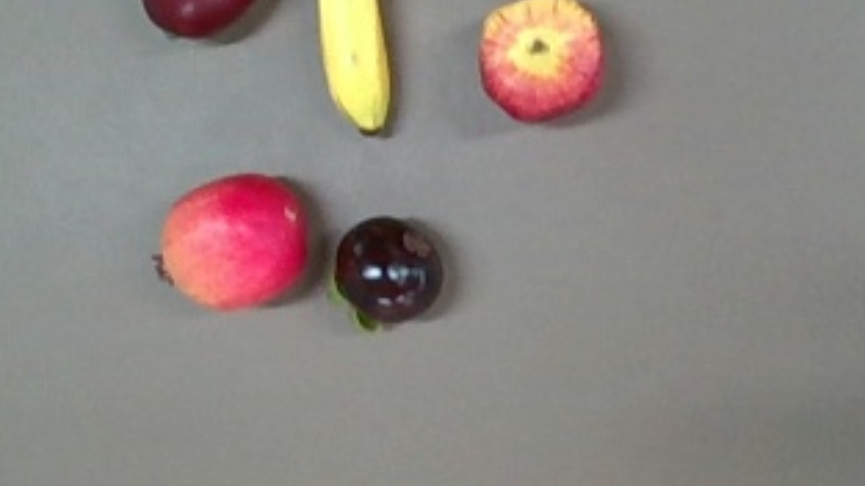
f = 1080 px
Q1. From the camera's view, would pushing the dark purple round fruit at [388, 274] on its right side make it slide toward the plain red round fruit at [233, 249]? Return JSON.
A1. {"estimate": "yes"}

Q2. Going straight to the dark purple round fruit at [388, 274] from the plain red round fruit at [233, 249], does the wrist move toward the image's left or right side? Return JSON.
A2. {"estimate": "right"}

